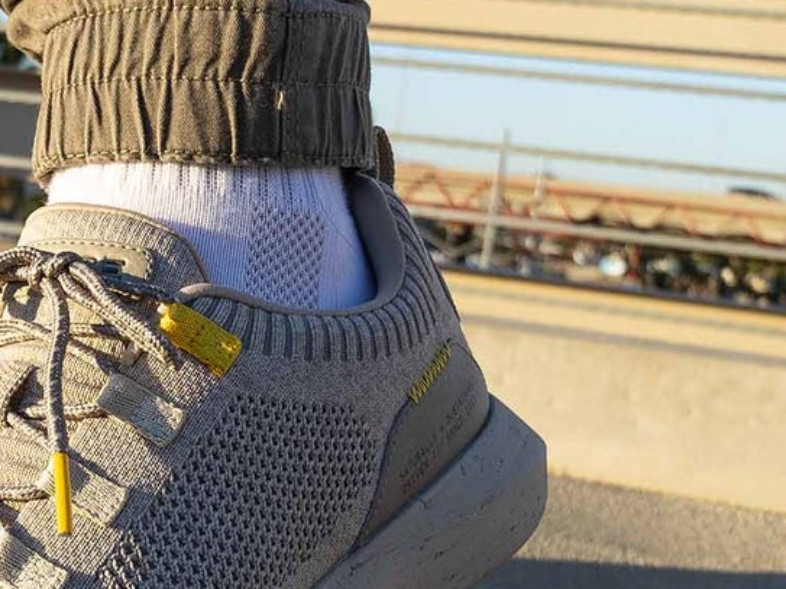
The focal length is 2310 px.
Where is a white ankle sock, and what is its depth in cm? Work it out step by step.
Pixel: (241, 222)
Edges: (57, 171), (366, 264)
Size in the image = sqrt((366 - 57)**2 + (264 - 171)**2) = 323 px
Real size ~ 9.8 cm
Distance from the camera = focal length * real size / size in the image = 2310 * 9.8 / 323 = 70.1 cm
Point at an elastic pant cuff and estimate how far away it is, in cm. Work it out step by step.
Pixel: (209, 84)
Edges: (42, 87), (368, 80)
Size in the image = sqrt((368 - 42)**2 + (87 - 80)**2) = 326 px
Real size ~ 9.8 cm
Distance from the camera = focal length * real size / size in the image = 2310 * 9.8 / 326 = 69.4 cm
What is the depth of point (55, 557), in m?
0.636
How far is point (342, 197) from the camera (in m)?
0.744
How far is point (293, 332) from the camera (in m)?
0.687
